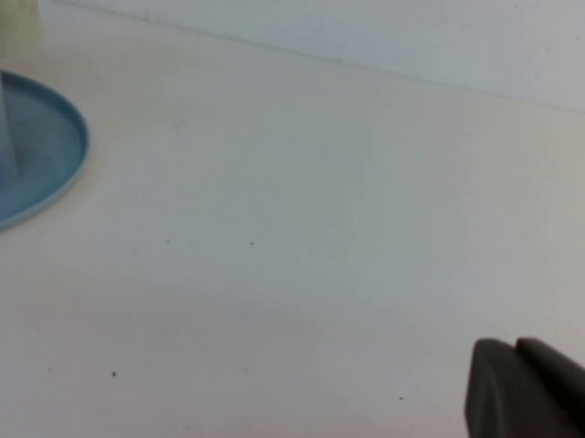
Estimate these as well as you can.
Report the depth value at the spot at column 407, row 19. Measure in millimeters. 510 mm
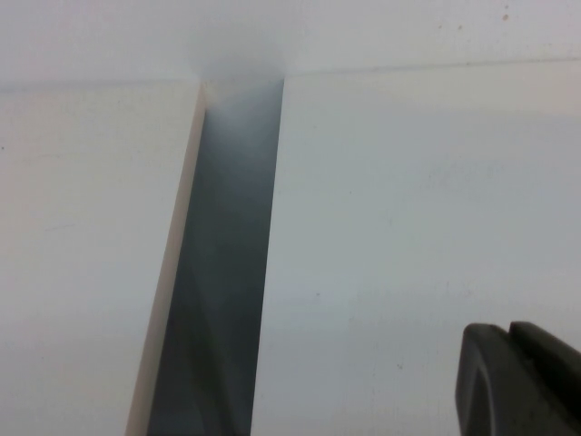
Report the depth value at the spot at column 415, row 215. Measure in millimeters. 450 mm
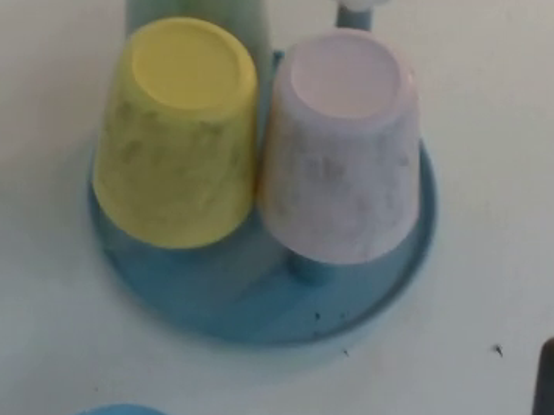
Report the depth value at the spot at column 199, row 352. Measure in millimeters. 477 mm
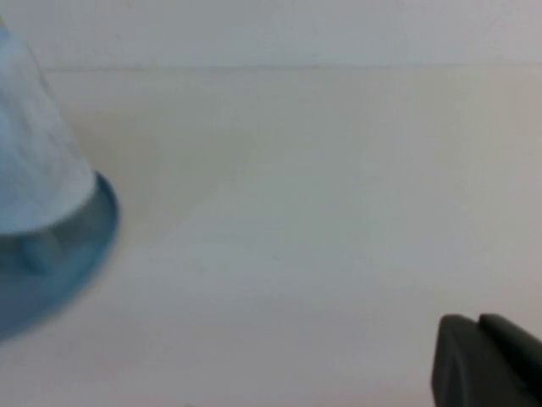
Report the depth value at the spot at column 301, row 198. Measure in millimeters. 382 mm
